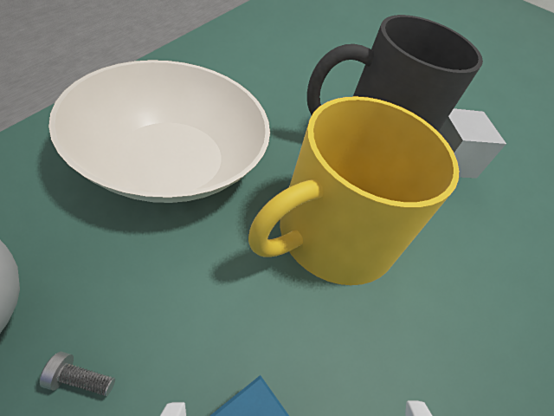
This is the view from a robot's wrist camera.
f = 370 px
<question>nearer the camera? the mug at (x=350, y=216) or the bowl at (x=159, y=130)
Return JSON.</question>
<answer>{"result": "mug"}</answer>
<question>Figure out whether pixel (x=541, y=345) or pixel (x=447, y=208) is nearer the camera. Return JSON.</question>
<answer>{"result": "pixel (x=541, y=345)"}</answer>
<question>Could you figure out which of pixel (x=226, y=290) and the cube at (x=472, y=140) is farther away? Return JSON.</question>
<answer>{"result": "cube at (x=472, y=140)"}</answer>
<question>quick q: the bolt at (x=73, y=375) under 100 mm from the cam? Return JSON.</question>
<answer>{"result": false}</answer>
<question>How far is the bolt at (x=73, y=375) from the bowl at (x=159, y=130) in millimeters? Return JSON.</question>
<answer>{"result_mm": 174}</answer>
<question>Is pixel (x=125, y=235) nearer than 120 mm to the camera or not? Return JSON.</question>
<answer>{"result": false}</answer>
<question>the depth at pixel (x=76, y=53) in millimeters? Return JSON.</question>
<answer>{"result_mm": 1702}</answer>
<question>What distance is pixel (x=36, y=106) from the camera at in millimeters? Return JSON.</question>
<answer>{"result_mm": 1455}</answer>
